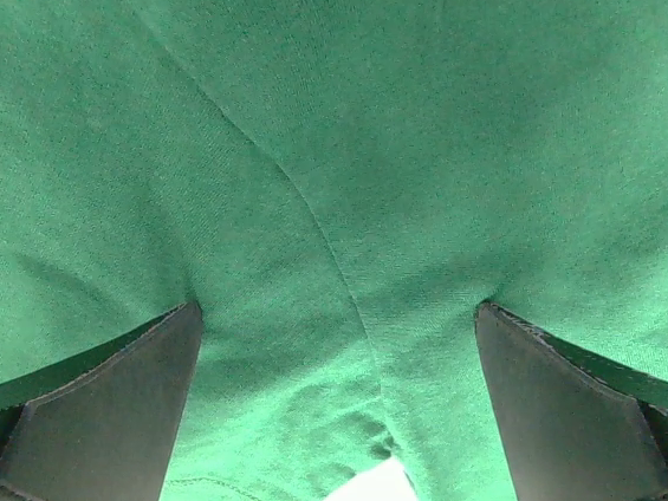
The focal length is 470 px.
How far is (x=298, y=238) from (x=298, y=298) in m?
0.019

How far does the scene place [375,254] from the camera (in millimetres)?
131

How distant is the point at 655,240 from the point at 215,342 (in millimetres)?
133

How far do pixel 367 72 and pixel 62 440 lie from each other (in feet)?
0.310

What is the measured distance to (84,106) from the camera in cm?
11.5

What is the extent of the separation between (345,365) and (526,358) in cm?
6.4

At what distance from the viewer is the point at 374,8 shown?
0.322 ft

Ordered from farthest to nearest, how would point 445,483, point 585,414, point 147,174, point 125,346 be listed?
point 445,483, point 147,174, point 125,346, point 585,414

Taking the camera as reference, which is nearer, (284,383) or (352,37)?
(352,37)

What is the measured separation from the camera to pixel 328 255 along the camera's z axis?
0.134 m

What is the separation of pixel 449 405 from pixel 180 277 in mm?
102

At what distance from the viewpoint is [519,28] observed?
0.324ft

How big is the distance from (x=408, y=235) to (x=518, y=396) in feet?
0.163

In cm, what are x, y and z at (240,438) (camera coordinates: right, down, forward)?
(-3.5, 7.0, 16.8)

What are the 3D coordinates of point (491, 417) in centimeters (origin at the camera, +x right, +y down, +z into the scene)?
(5.8, 6.2, 16.5)

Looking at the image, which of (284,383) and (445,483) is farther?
(445,483)

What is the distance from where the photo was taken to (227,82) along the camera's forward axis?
0.112 meters

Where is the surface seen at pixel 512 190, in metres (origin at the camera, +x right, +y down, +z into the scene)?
(0.047, -0.016, 0.120)

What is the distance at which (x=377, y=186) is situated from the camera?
0.393ft

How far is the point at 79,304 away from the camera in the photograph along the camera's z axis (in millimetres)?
141

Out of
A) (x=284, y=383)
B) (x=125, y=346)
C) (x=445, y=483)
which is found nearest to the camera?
(x=125, y=346)

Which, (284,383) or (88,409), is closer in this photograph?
(88,409)

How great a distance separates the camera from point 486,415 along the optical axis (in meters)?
0.164
